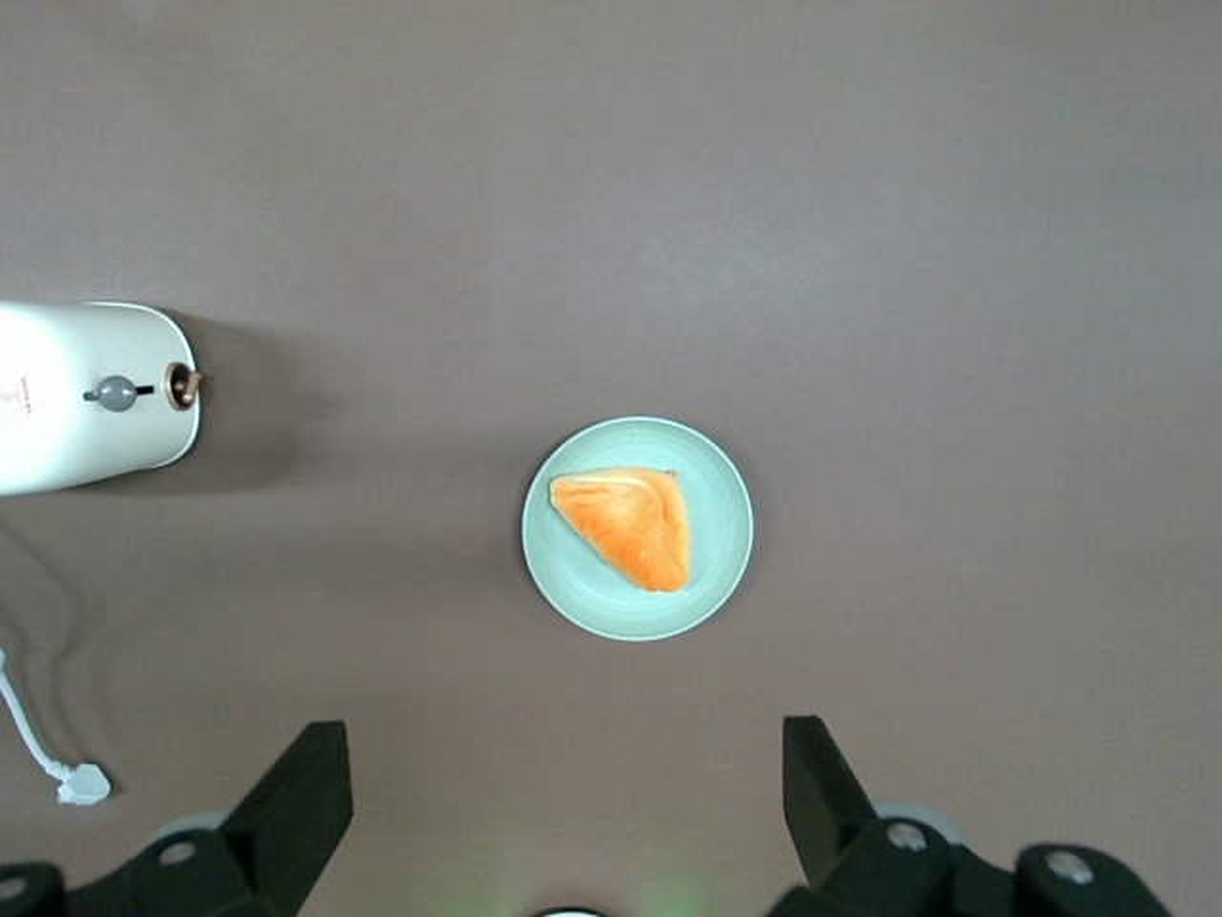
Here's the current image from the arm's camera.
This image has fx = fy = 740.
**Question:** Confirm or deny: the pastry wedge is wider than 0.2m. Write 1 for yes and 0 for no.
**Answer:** 0

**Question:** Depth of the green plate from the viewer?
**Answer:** 0.655m.

